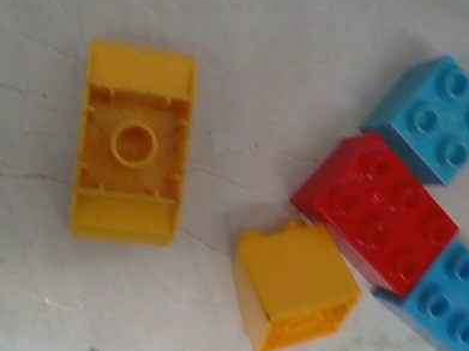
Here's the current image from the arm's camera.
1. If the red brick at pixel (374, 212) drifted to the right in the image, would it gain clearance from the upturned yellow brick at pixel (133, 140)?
yes
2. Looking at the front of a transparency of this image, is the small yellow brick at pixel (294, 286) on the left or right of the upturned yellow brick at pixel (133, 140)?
right
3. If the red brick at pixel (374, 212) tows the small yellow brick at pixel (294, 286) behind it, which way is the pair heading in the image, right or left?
right
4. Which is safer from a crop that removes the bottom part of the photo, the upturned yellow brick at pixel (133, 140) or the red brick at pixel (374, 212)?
the upturned yellow brick
